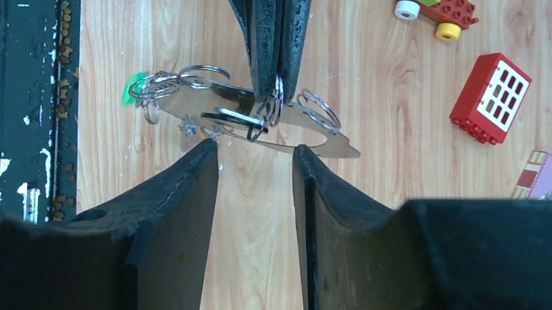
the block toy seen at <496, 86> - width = 71 millimetres
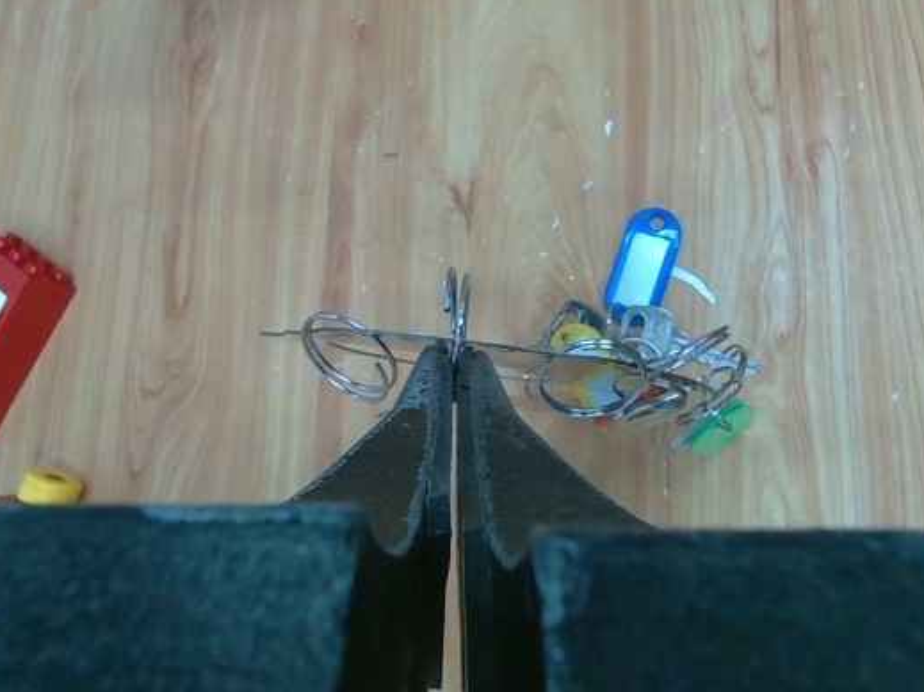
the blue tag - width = 21 millimetres
